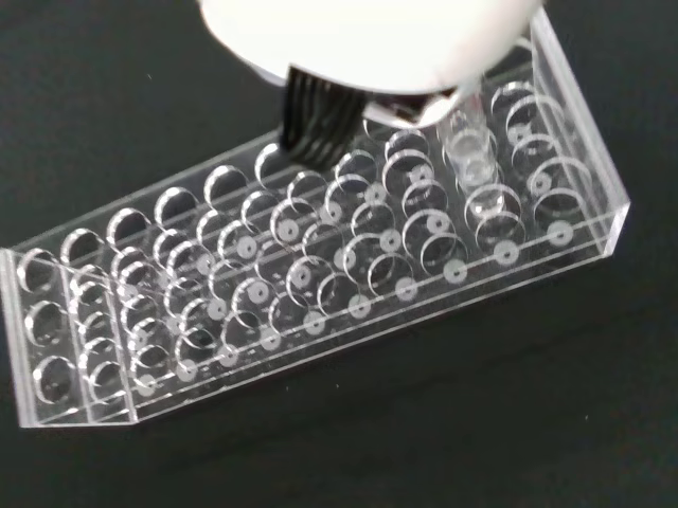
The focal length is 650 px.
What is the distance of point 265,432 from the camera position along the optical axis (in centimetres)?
31.5

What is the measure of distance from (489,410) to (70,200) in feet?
0.857

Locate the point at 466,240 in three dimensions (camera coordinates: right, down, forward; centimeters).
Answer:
(5.8, -0.7, 29.9)

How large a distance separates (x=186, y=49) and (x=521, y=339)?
0.246 metres

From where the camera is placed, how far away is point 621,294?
0.917 feet

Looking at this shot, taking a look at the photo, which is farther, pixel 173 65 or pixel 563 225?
pixel 173 65

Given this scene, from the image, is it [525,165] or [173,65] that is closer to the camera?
[525,165]

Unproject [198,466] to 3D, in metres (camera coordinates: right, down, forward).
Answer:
(-0.071, 0.104, 0.321)

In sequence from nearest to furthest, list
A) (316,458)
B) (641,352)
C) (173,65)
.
(641,352), (316,458), (173,65)

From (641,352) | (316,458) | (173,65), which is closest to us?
(641,352)

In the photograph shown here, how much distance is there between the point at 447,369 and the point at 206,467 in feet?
0.421

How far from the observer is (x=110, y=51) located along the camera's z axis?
392 millimetres

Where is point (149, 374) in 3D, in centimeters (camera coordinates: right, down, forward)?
(-9.9, 6.1, 33.4)

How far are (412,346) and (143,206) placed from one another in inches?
5.43

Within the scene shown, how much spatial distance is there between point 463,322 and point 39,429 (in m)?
0.236

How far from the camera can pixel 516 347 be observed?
28.8 cm

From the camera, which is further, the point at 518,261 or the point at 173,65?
the point at 173,65

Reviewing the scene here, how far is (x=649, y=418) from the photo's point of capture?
0.267 meters

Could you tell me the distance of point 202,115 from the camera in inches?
14.29

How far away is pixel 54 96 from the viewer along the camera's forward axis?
0.398 m

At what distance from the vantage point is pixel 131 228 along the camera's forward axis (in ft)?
1.164

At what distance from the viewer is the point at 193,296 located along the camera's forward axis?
333mm

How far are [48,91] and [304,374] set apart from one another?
9.54 inches
